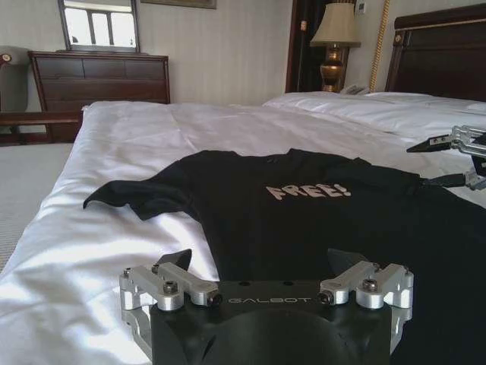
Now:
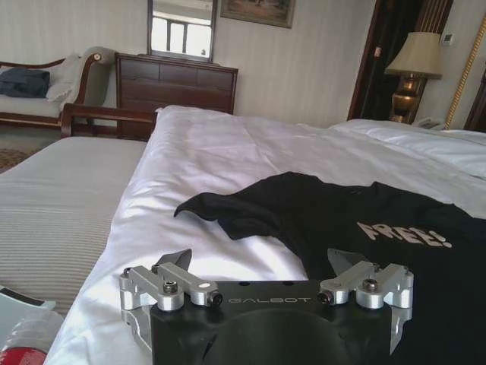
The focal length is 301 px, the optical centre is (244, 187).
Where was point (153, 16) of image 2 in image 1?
[67, 7]
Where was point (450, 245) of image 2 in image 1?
[350, 194]
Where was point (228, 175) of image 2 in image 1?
[147, 162]
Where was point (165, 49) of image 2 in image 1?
[89, 43]
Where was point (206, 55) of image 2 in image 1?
[134, 45]
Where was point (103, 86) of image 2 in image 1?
[22, 89]
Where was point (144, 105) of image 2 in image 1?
[72, 104]
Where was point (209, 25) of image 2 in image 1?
[130, 12]
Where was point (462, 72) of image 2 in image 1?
[377, 38]
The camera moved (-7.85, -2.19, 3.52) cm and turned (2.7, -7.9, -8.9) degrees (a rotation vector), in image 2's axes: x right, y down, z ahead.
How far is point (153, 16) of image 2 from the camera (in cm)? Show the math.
Same point in image 1: (67, 7)
Lens distortion: small
Without the rotation = (67, 7) rotated by (-2.7, 7.9, 8.9) degrees = (148, 16)
Shift in x = 148 - 153 = -5 px, too small to triangulate
Depth ≈ 305.2 cm
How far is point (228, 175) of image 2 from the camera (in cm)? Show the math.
Same point in image 1: (147, 162)
Lens distortion: small
Without the rotation = (147, 162) rotated by (-2.7, 7.9, 8.9) degrees = (195, 166)
Shift in x = 195 - 228 = -33 px
Pixels from centre = 195 - 244 = -49 px
Depth = (focal length · move right - pixels from centre · move ahead) / shift = (301 · (-7.85) - (-49) · 3.52) / (-33) = (-2362.85 - (-172.48)) / (-33) = -2190.37 / (-33) = 66.4 cm
